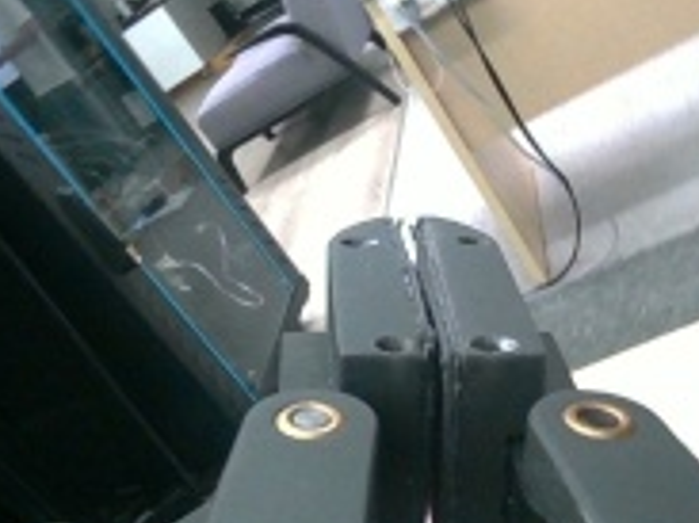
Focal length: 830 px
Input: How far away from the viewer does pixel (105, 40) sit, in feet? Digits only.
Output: 5.9
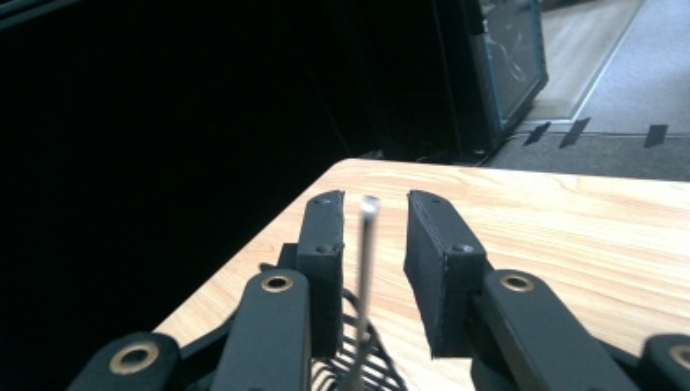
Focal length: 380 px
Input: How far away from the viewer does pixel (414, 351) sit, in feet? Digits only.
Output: 0.9
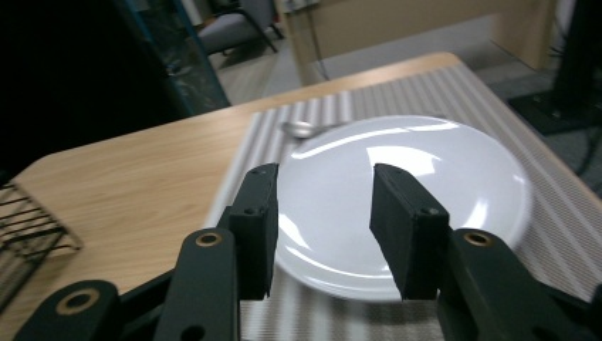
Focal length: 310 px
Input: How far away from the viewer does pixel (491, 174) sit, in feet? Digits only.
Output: 0.8
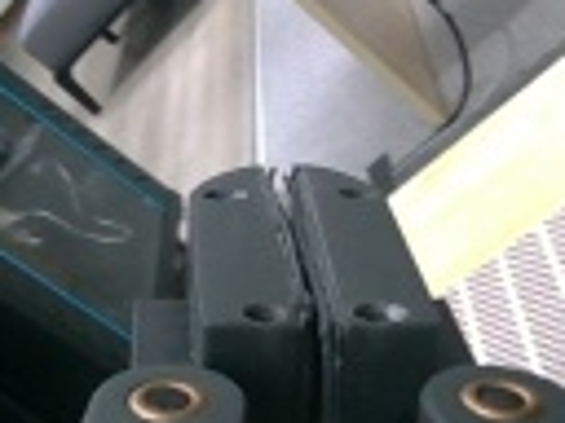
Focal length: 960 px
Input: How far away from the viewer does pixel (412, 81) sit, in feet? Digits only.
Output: 5.2
